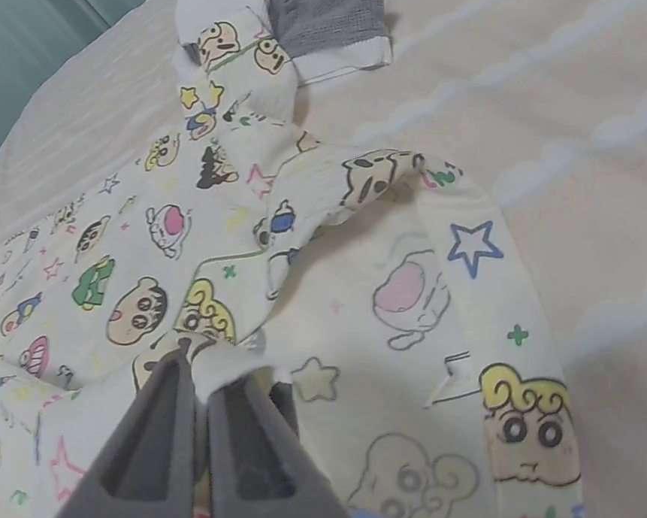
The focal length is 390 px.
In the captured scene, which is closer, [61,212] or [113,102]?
[61,212]

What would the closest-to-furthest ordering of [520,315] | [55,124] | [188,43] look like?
[520,315] < [188,43] < [55,124]

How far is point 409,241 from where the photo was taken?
7.75 inches

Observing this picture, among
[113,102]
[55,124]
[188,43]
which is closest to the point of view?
[188,43]

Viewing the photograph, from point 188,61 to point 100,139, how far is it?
0.196 meters

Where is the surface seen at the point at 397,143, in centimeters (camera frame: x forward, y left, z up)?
(23.3, -4.6, 6.6)

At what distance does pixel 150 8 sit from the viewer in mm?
823

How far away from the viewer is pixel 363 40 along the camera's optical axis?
0.271 meters

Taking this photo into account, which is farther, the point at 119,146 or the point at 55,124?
the point at 55,124

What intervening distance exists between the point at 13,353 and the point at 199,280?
0.216 metres

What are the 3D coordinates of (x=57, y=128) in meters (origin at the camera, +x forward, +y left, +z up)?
(0.610, 0.515, 0.239)

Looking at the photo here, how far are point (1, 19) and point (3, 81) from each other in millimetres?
300

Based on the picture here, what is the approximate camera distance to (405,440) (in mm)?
152

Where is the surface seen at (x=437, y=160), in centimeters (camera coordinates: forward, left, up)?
(18.4, -5.5, 4.3)

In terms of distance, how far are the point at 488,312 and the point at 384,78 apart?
182 millimetres

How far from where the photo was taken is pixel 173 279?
252 mm

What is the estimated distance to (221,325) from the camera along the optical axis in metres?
0.206

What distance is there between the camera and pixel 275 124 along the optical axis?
236mm

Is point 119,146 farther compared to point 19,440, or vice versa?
point 119,146

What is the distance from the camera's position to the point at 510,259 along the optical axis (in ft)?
0.555

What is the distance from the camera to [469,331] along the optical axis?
0.540ft

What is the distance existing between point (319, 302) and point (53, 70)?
5.398 ft

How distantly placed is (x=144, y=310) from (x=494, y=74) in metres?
0.268
